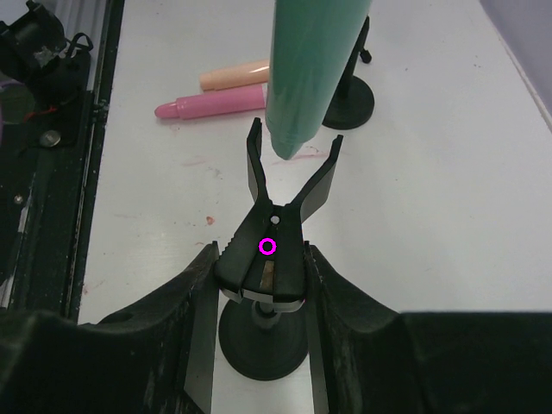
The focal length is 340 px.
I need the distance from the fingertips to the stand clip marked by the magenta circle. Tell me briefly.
2.1 cm from the fingertips.
